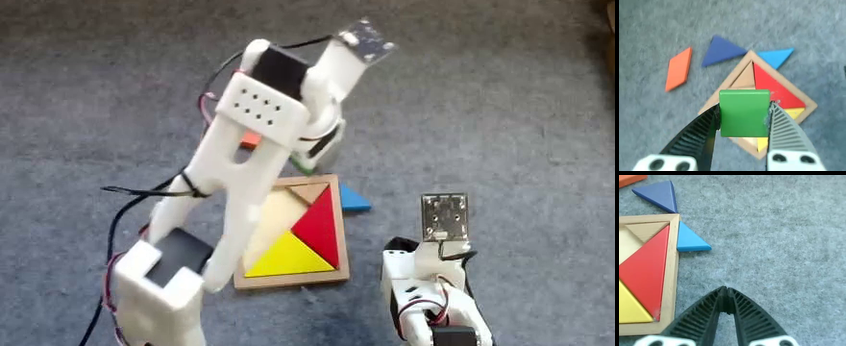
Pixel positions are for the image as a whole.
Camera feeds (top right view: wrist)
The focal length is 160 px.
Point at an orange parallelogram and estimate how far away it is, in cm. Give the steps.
Location: (678, 69)
Edges: (668, 67), (688, 71)
Span in pixels = sqrt((688 - 668)**2 + (71 - 67)**2) = 20 px
Real span ~ 2.8 cm
Distance = focal length * real span / span in pixels = 160 * 2.8 / 20 = 22.4 cm
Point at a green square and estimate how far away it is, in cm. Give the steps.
Location: (744, 113)
Edges: (720, 113), (769, 113)
Span in pixels = 769 - 720 = 49 px
Real span ~ 3.7 cm
Distance = focal length * real span / span in pixels = 160 * 3.7 / 49 = 12.1 cm
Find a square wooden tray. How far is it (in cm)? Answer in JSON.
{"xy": [725, 83], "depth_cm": 21.8}
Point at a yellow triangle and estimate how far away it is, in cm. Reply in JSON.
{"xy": [795, 112], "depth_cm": 22.0}
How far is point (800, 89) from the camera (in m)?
0.220
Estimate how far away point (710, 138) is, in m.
0.100
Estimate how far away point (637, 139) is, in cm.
26.2
